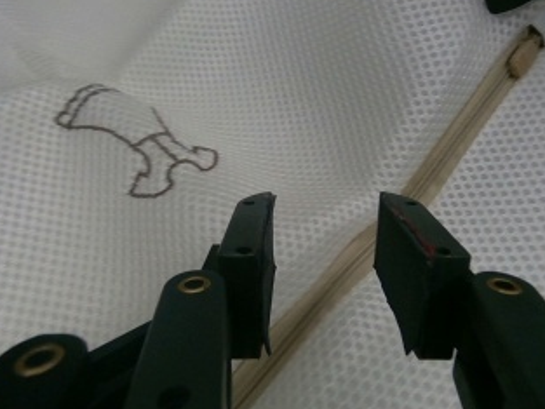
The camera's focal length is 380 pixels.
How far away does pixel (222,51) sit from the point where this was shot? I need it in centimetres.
23.0 centimetres from the camera.

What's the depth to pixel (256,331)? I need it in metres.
Looks like 0.079 metres.

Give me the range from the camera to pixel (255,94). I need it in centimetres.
Somewhere near 21.9 centimetres.

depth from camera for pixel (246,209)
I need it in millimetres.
Estimated at 96 millimetres.

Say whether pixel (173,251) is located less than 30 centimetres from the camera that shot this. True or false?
true

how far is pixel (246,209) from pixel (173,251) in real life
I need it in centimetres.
Best guess: 8.5 centimetres.

